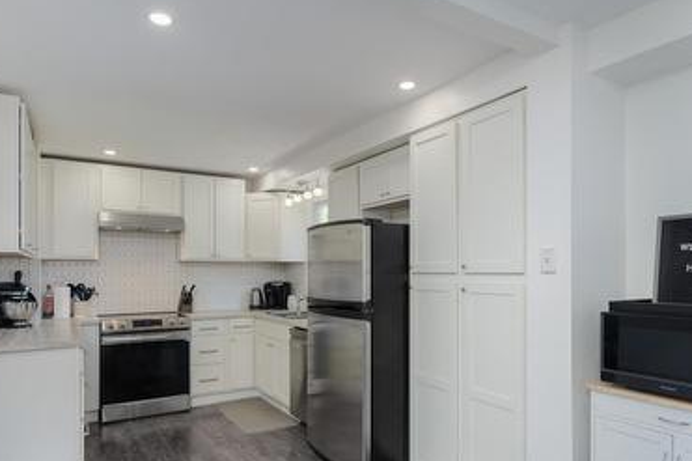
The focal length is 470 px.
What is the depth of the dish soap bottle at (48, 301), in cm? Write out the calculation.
Edges: (48, 284), (47, 318)
True size: about 33.5 cm
Size in the image = sqrt((48 - 47)^2 + (318 - 284)^2) = 34 px
Depth = focal length * true size / size in the image = 470 * 33.5 / 34 = 463.1 cm
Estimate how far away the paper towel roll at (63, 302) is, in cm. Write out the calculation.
Edges: (62, 285), (62, 319)
True size: about 32.8 cm
Size in the image = 319 - 285 = 34 px
Depth = focal length * true size / size in the image = 470 * 32.8 / 34 = 453.4 cm
